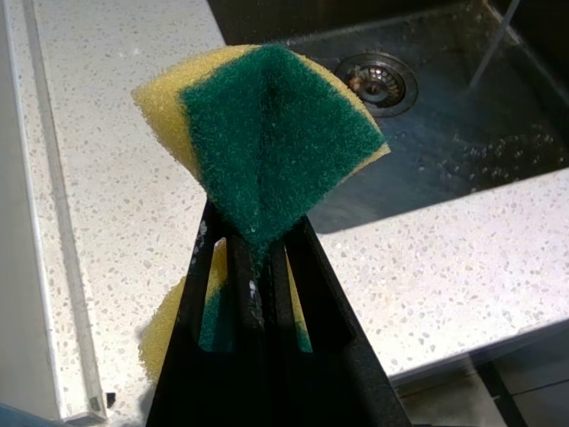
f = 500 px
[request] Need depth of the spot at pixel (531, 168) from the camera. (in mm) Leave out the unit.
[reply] 697
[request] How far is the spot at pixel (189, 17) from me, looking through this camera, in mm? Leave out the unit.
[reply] 413
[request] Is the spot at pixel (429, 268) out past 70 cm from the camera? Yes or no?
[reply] no
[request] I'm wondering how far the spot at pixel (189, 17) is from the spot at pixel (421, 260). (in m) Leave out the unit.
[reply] 0.267
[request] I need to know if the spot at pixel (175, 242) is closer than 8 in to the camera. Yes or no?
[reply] no
